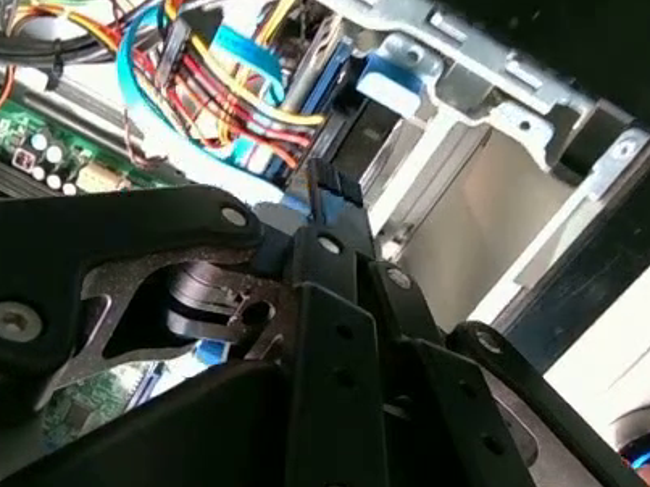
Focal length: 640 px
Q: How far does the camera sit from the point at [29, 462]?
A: 6.7 cm
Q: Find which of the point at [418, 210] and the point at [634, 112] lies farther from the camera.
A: the point at [418, 210]
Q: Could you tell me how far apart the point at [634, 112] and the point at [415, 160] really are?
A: 5.8 cm
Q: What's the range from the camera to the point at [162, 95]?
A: 18.1 cm
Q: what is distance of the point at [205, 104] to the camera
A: 18.3 cm
